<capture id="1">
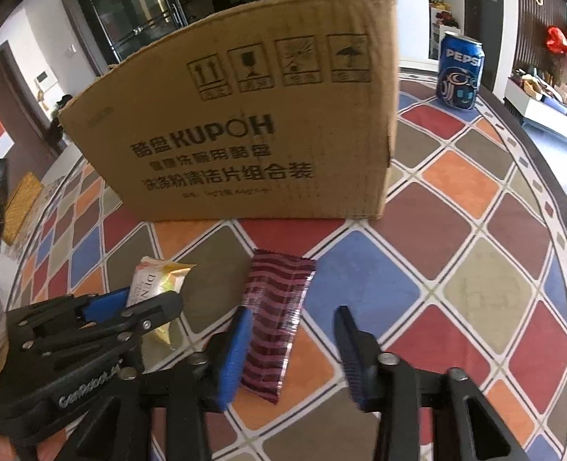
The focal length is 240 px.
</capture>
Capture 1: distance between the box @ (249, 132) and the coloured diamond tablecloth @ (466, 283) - 16.7cm
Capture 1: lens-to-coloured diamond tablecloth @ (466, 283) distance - 13.0cm
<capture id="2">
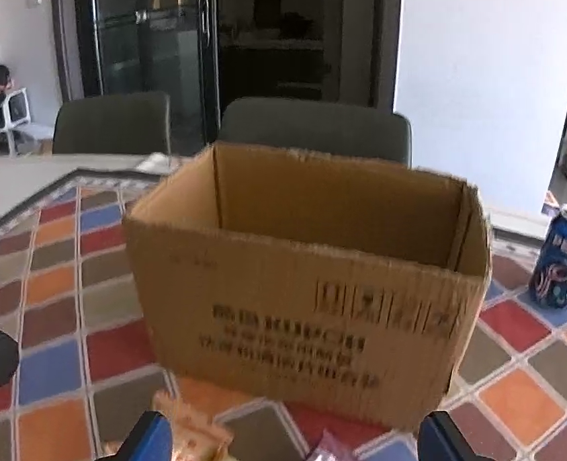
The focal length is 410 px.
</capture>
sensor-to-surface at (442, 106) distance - 127.7cm
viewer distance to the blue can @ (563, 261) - 36.9cm
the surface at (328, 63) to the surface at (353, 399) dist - 156.0cm
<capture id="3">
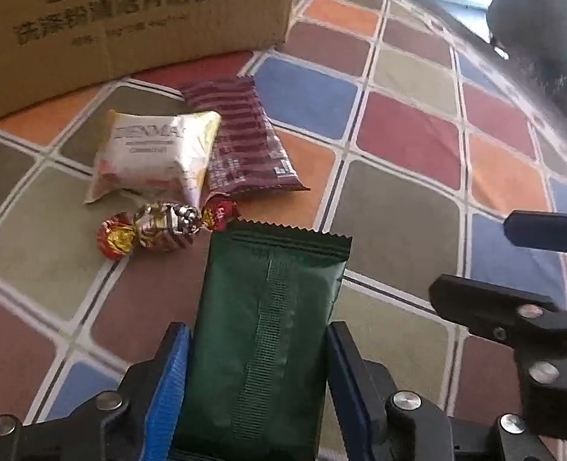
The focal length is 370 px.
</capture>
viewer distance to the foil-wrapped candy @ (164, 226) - 14.1cm
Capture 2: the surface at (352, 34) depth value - 145.5cm
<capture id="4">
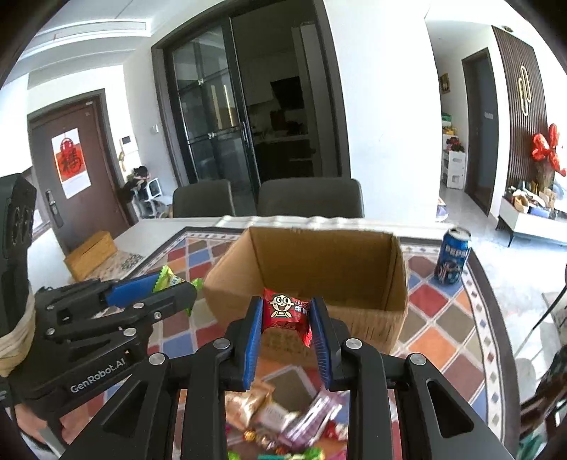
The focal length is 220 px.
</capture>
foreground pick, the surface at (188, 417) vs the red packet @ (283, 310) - the surface at (188, 417)
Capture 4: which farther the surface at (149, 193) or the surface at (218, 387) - the surface at (149, 193)
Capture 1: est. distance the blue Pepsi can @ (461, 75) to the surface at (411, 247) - 25.5cm
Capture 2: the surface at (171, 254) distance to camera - 25.6cm
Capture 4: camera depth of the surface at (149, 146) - 171.5cm
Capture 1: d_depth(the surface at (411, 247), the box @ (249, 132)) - 3.5cm
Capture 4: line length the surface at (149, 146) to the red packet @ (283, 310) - 234.1cm
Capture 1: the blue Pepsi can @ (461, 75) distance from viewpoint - 20.1cm
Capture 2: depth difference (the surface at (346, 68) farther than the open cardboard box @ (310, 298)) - 130.8cm
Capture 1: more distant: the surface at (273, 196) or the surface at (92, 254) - the surface at (92, 254)
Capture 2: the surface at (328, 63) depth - 160.1cm
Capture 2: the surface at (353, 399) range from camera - 27.1cm
